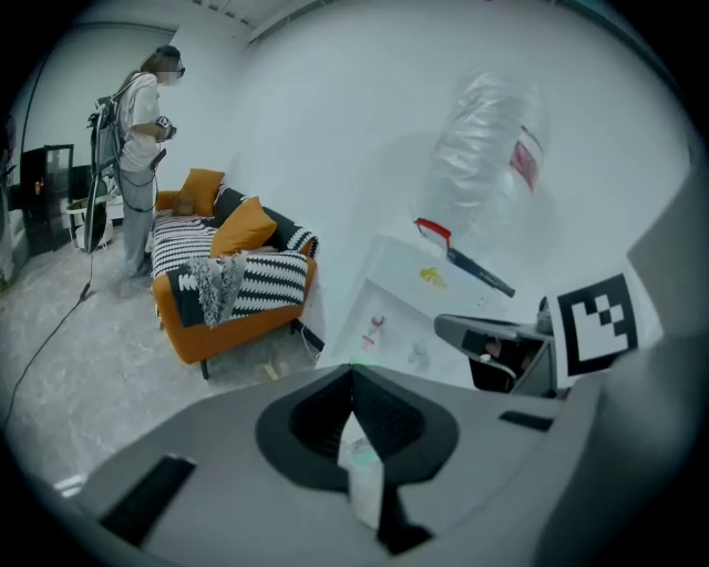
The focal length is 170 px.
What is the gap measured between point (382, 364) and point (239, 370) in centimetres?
72.3

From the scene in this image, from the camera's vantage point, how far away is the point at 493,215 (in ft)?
0.82

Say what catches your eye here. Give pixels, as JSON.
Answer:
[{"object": "person", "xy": [139, 145]}]

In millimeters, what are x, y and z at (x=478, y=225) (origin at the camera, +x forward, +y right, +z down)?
(271, 238, -111)

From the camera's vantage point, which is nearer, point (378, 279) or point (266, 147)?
point (378, 279)

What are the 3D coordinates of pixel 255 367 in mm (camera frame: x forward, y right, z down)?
(726, -505, 431)

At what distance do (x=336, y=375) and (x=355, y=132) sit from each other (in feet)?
2.86

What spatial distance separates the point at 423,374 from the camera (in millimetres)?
362

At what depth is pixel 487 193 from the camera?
0.24m

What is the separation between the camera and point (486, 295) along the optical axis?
0.25m

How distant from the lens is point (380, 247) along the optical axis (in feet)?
1.05

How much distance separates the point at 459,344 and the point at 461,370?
25.5 centimetres

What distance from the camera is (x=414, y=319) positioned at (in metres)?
0.34

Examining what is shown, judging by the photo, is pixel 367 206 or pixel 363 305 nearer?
pixel 363 305

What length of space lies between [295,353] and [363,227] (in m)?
0.78

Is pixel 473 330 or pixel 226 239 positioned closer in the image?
pixel 473 330

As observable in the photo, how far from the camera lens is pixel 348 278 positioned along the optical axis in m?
0.76

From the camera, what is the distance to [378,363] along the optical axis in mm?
418
